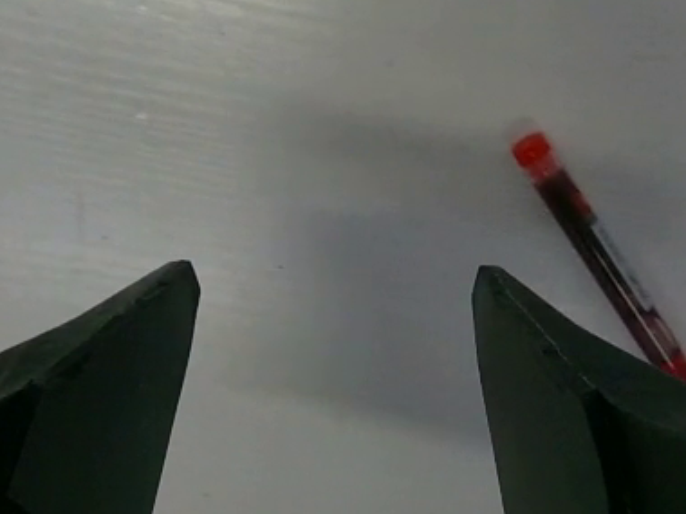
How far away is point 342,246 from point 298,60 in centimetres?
5.3

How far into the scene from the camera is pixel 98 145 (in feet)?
0.642

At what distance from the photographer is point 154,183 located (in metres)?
0.198

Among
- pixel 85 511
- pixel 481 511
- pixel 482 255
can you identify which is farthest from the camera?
pixel 481 511

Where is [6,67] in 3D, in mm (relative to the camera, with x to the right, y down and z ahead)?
(-92, -52, 190)

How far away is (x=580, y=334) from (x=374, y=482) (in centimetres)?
13.8

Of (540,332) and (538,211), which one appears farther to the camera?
(538,211)

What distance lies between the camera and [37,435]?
8.1 centimetres

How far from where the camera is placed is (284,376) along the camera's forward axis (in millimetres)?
216

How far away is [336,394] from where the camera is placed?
0.217 meters

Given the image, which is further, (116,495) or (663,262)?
(663,262)

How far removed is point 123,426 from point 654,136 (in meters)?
0.150

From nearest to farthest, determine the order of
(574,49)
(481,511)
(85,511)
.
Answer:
1. (85,511)
2. (574,49)
3. (481,511)

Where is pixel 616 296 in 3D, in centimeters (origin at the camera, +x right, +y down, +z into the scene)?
(7.6, 1.1, 19.6)

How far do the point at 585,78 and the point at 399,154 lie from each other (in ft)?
0.173

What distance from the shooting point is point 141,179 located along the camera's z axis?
198 mm

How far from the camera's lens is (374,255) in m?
0.201

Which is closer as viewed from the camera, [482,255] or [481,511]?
[482,255]

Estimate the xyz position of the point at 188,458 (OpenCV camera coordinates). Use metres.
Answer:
(-0.048, 0.063, 0.229)

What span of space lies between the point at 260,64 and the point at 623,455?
0.146 m

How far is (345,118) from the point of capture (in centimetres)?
18.8

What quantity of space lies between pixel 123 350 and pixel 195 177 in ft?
0.315

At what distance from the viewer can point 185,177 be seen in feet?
0.647
